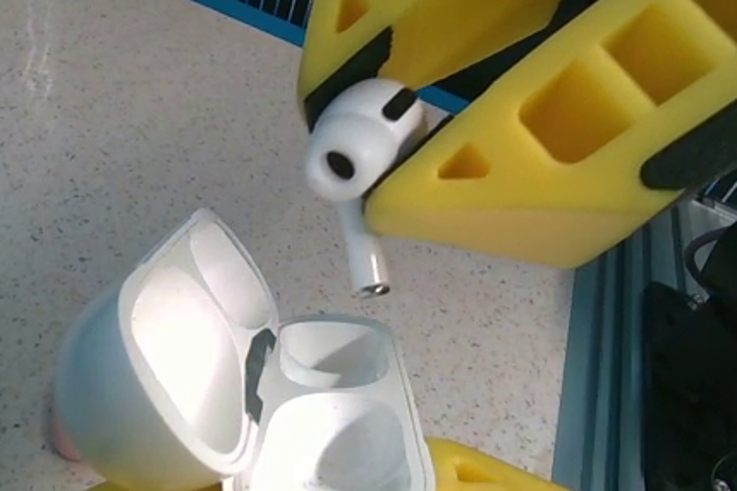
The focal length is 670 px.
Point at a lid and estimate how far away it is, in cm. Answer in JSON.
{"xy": [162, 357], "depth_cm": 6.2}
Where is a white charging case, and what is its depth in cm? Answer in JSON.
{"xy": [186, 390], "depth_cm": 6.3}
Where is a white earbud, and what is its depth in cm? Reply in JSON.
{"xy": [373, 124], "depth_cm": 9.0}
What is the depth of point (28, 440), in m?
0.30
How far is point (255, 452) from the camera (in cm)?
6.8
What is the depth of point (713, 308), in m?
0.40
